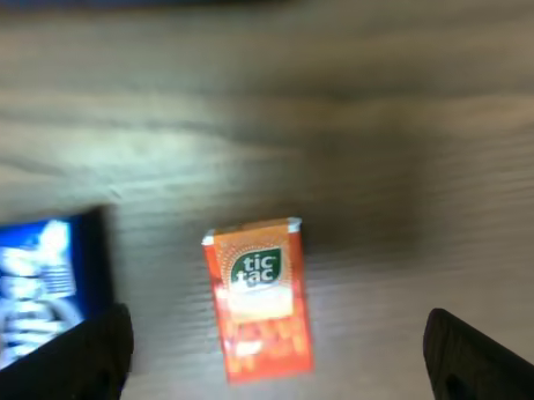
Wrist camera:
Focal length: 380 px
Does the orange box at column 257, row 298 lie closer than 1 in to the tips of the claw? Answer in JSON. Answer: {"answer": false}
